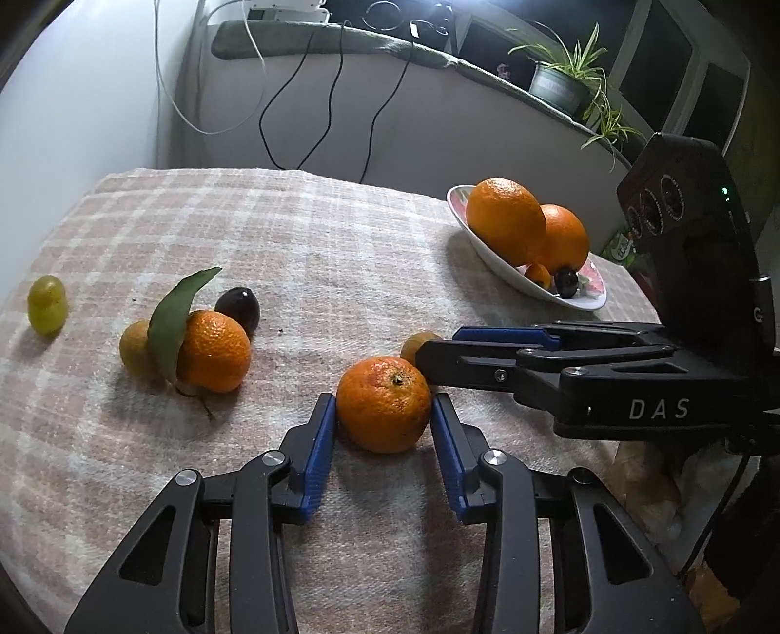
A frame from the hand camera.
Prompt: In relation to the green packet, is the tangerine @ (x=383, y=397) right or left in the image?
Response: Left.

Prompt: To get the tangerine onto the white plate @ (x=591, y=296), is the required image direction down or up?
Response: Up.

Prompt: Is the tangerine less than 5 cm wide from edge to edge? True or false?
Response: True.

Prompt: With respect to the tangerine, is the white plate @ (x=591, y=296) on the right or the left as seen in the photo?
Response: Right.

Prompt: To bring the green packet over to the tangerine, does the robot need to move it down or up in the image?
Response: Down.

